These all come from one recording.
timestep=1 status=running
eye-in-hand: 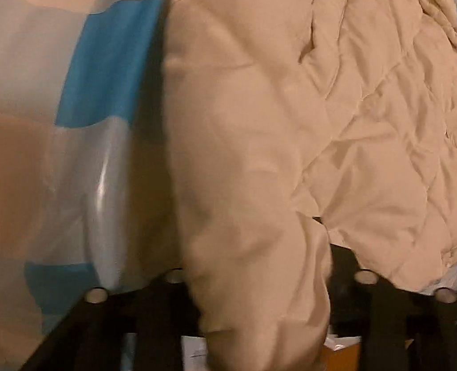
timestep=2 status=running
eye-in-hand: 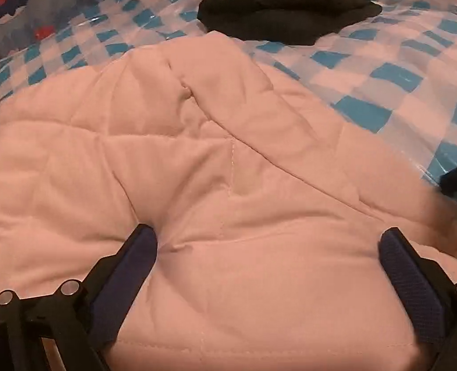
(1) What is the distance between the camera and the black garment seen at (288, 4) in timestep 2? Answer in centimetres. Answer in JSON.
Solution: {"value_cm": 42.1}
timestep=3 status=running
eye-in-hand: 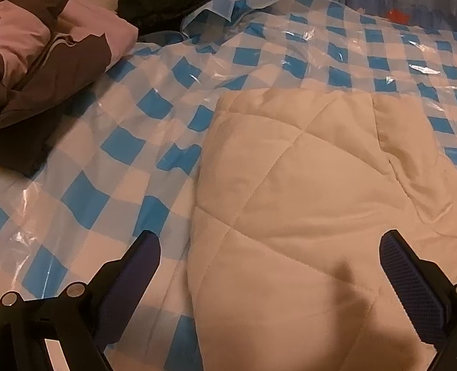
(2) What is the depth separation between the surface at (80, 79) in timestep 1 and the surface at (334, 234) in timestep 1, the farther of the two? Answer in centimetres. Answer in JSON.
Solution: {"value_cm": 4.8}
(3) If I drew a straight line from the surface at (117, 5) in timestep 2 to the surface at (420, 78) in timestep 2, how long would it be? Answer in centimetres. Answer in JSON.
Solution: {"value_cm": 84.5}
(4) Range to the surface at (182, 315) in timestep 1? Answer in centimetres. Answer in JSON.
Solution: {"value_cm": 8.1}
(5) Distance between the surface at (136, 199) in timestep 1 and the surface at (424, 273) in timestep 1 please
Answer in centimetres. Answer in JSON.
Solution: {"value_cm": 22.2}
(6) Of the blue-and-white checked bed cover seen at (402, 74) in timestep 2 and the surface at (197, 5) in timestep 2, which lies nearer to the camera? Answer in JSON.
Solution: {"value": "blue-and-white checked bed cover seen at (402, 74) in timestep 2"}
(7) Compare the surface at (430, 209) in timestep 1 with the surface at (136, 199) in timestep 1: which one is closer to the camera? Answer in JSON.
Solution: {"value": "surface at (136, 199) in timestep 1"}
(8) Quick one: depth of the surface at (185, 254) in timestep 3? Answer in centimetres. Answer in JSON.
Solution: {"value_cm": 29.5}
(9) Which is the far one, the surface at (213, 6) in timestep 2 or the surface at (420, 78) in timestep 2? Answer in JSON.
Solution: {"value": "surface at (213, 6) in timestep 2"}
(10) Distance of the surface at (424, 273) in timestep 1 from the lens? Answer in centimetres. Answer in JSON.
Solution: {"value_cm": 17.9}
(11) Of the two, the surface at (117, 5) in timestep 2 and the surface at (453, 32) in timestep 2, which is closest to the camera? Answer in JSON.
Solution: {"value": "surface at (453, 32) in timestep 2"}
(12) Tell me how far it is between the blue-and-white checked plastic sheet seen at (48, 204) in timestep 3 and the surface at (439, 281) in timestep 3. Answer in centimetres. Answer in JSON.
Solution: {"value_cm": 36.2}
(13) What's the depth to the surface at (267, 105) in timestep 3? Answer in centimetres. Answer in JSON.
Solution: {"value_cm": 23.9}
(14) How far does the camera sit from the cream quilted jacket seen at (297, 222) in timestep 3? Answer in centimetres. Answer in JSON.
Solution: {"value_cm": 16.5}
